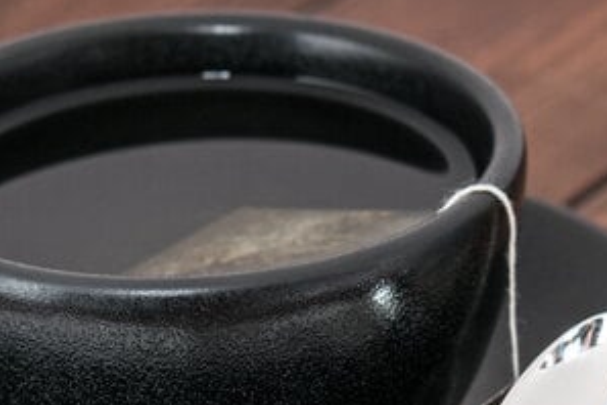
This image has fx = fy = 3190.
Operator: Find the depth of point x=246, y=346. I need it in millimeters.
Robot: Somewhere near 459 millimeters.
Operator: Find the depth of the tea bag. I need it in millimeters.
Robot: Somewhere near 490 millimeters.
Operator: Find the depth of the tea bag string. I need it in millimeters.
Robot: Somewhere near 487 millimeters.
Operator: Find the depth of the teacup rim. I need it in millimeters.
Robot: Somewhere near 455 millimeters.
